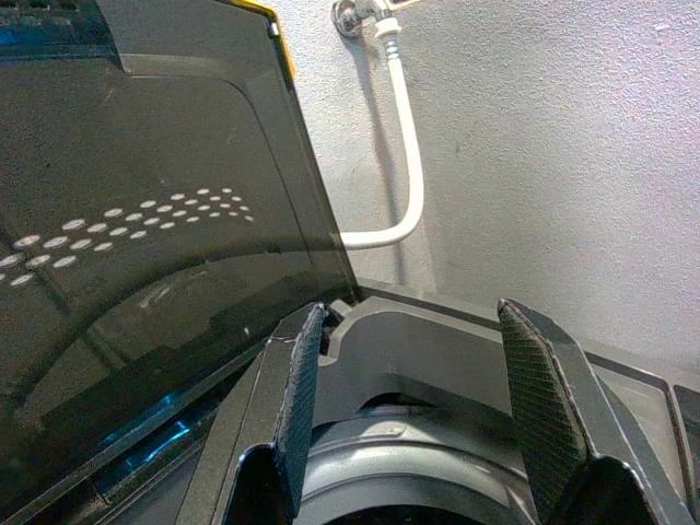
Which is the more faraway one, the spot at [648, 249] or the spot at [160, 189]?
The spot at [648, 249].
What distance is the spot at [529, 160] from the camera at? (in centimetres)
64.0 centimetres.
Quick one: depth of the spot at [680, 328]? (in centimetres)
58.7 centimetres.
